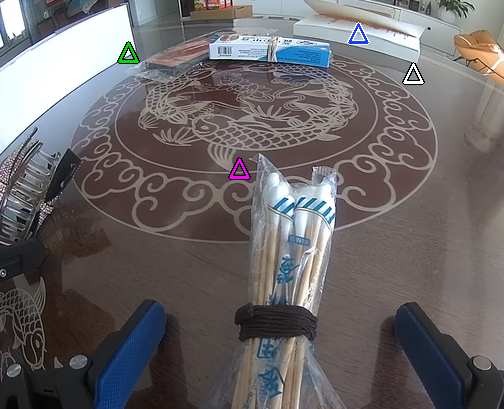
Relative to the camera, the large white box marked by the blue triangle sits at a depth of 329 mm.
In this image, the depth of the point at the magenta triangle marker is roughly 170 mm.
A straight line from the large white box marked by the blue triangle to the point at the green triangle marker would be 383 mm long.
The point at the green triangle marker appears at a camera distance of 392 mm.
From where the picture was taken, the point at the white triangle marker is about 277 mm away.
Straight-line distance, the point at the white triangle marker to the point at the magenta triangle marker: 283 mm.
